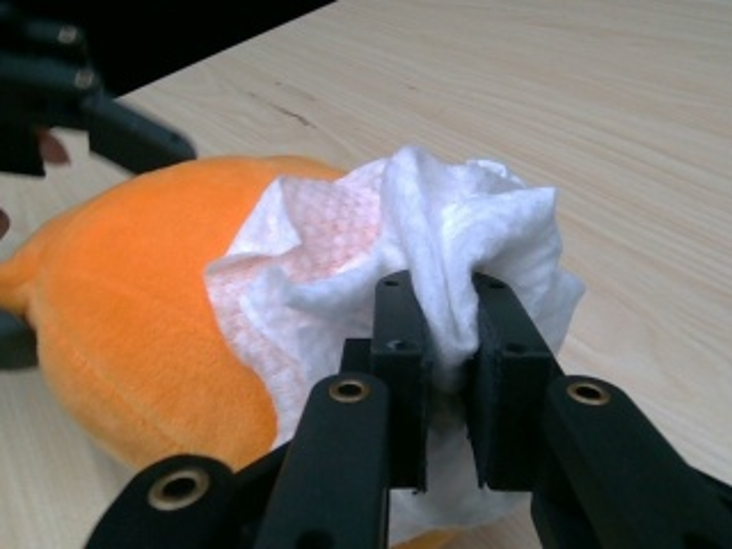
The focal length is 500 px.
<question>What distance is the point at 531,133 from the camera at in millimetres? A rough figure will do. Reply in plain English.</question>
<answer>Close to 304 millimetres.</answer>
<question>How big is the depth gap between the point at 568,113 and the point at 193,431 in millimetres? A rough figure will do. Reply in plain English.</question>
<answer>It's 211 millimetres farther away.</answer>
<question>Depth of the point at 557,428 from the viewer in millimetres? A rough figure will do. Reply in plain English.</question>
<answer>The camera is 63 millimetres from the point at 557,428.</answer>
<question>What's the 3D distance the point at 557,428 to the point at 531,133 in millimetres? A rough figure will do. Reply in plain English.</question>
<answer>approx 276 millimetres</answer>
